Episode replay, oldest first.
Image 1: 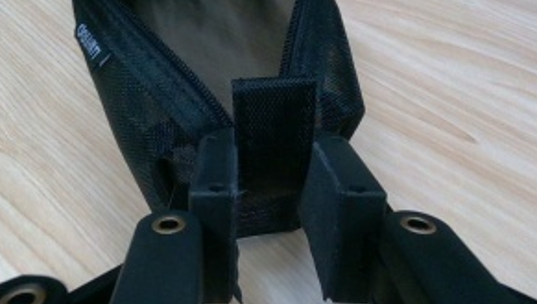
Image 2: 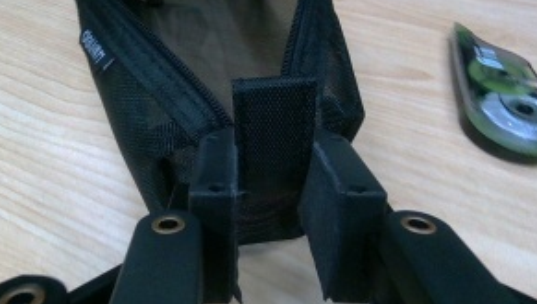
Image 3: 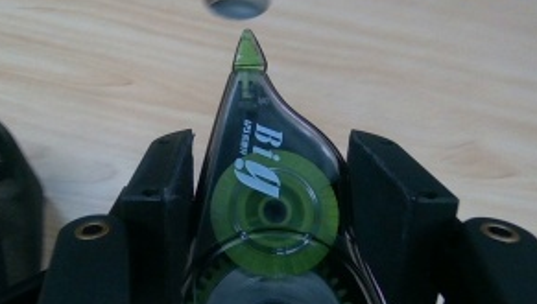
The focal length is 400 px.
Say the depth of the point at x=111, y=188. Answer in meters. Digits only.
0.203
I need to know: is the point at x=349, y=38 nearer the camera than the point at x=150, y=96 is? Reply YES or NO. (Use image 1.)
NO
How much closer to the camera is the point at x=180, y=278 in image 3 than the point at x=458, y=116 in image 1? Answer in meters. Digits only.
0.128
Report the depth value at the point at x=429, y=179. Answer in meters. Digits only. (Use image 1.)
0.180
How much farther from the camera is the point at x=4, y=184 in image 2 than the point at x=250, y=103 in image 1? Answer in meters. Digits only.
0.076
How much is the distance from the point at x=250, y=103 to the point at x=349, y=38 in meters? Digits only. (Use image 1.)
0.171
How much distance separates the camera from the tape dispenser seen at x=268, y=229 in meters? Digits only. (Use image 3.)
0.080
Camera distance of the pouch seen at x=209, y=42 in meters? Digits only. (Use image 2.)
0.241
